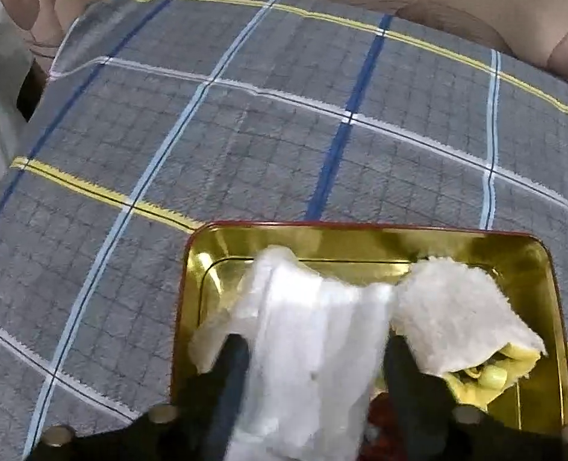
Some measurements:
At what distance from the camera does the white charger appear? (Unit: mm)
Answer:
I can't tell, because I don't see any white charger.
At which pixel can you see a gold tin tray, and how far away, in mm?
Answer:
x=195, y=287, 151mm
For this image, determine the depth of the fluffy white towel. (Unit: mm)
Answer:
Looks like 143mm.
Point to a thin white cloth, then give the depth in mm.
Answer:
x=315, y=341, 128mm
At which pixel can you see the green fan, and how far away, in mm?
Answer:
I can't tell, because I don't see any green fan.
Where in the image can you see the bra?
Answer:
I can't tell, because I don't see any bra.
